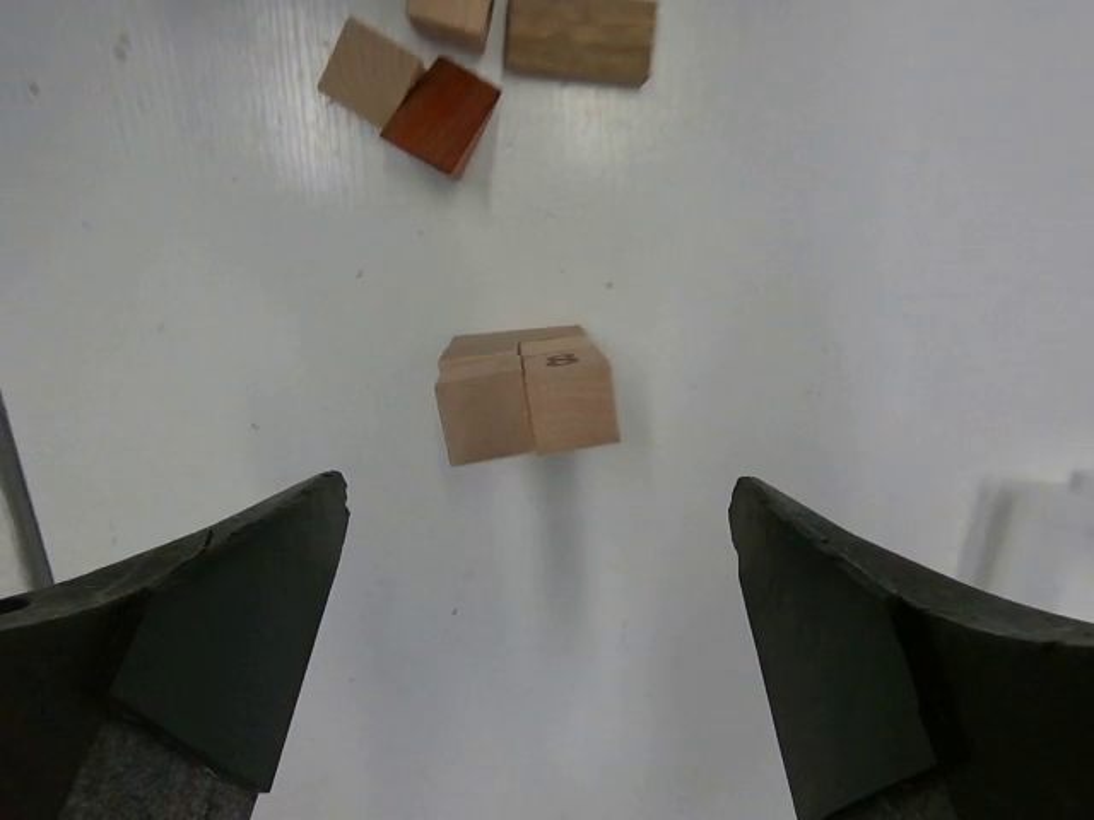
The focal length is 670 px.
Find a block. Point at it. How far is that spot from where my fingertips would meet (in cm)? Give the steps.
Where the fingertips would meet: pixel (536, 490), depth: about 14.9 cm
Block: pixel (370, 76), depth: about 25.4 cm
Forward = object depth - fingertip depth = 25.4 - 14.9 = 10.5 cm
Right of the fingertips: about -6.7 cm
Down from the fingertips: about -14.4 cm
Total distance = sqrt(forward^2 + right^2 + down^2) = sqrt(10.5^2 + (-6.7)^2 + (-14.4)^2) = 19.0 cm
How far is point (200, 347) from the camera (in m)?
0.30
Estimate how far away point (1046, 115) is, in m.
0.30
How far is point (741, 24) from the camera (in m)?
0.28
